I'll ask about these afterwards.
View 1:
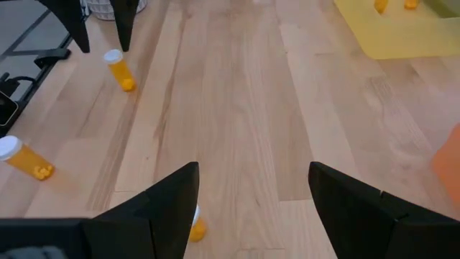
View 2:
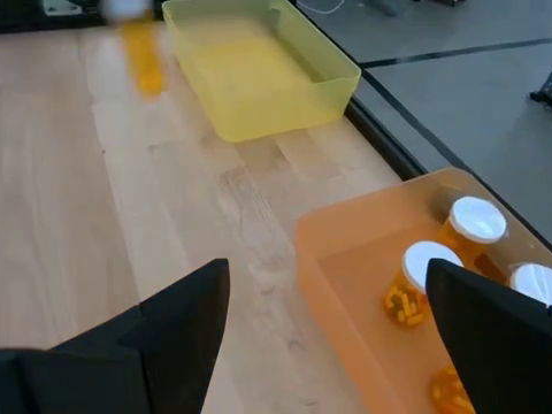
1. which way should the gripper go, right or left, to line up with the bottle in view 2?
right
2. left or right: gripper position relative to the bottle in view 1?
right
